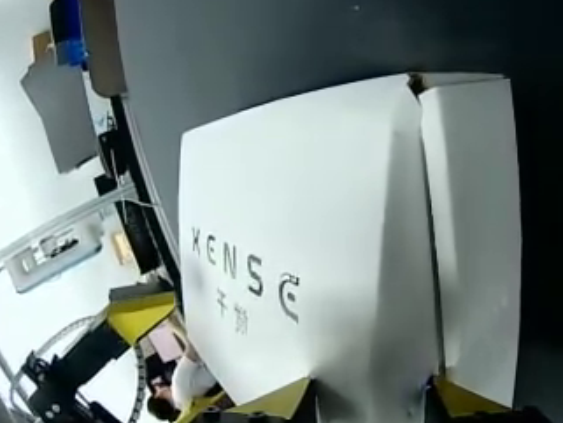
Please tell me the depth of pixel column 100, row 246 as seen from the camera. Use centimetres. Pixel column 100, row 246 lies at roughly 156.7 cm from the camera.
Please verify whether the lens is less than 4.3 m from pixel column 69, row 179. yes
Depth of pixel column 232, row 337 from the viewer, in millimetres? The distance from the camera to pixel column 232, row 337 is 160 mm.
